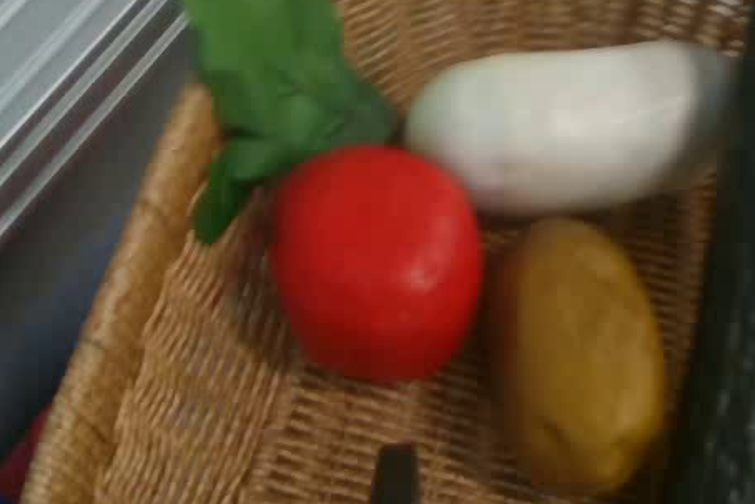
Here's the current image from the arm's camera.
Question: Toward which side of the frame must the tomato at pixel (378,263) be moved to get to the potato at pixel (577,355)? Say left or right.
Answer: Right.

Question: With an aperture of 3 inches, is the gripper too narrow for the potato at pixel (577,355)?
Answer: No.

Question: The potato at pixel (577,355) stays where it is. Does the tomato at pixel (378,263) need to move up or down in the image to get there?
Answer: Down.

